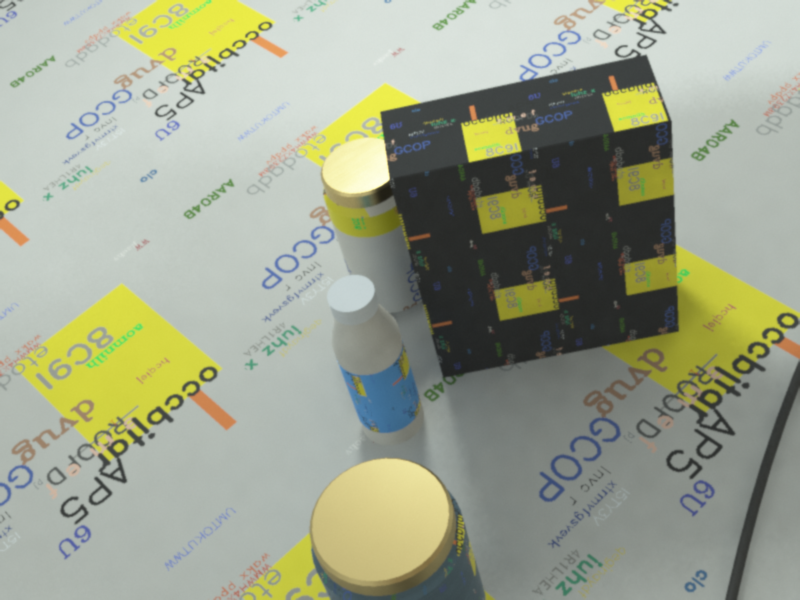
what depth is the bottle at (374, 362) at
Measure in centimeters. Around 78.9 cm.
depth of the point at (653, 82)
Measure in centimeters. Around 75.0 cm.
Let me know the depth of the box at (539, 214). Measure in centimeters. Around 77.3 cm.
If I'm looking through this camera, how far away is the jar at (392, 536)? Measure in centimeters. Around 67.4 cm.
